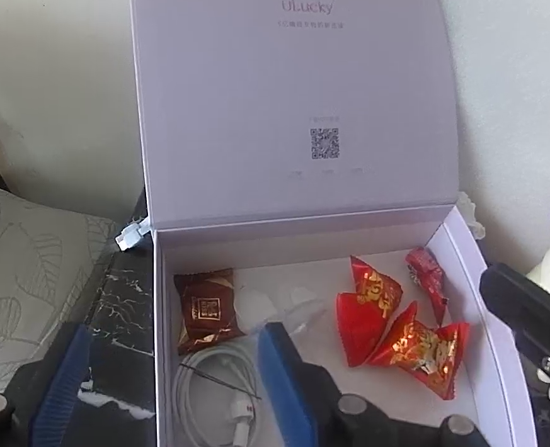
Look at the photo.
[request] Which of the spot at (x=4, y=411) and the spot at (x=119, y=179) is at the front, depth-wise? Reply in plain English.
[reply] The spot at (x=4, y=411) sits closer.
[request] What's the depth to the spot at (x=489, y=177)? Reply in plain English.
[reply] Roughly 27.6 centimetres.
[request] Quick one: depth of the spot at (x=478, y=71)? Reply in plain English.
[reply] Roughly 24.8 centimetres.
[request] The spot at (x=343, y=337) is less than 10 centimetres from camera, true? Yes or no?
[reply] No.
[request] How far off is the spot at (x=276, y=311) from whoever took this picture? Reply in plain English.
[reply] Approximately 26.7 centimetres.
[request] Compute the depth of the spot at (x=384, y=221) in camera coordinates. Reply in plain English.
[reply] Roughly 27.1 centimetres.
